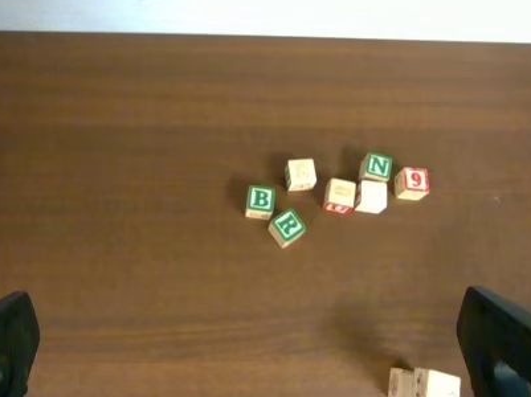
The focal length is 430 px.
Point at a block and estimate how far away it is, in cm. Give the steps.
Location: (260, 193)
Opposite edges: (258, 218), (262, 187)
Size in the image = sqrt((262 - 258)^2 + (218 - 187)^2) = 31 px
True size: about 3.6 cm
Depth = focal length * true size / size in the image = 430 * 3.6 / 31 = 49.9 cm
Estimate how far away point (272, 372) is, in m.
0.450
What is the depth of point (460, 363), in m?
0.469
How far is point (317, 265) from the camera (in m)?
0.500
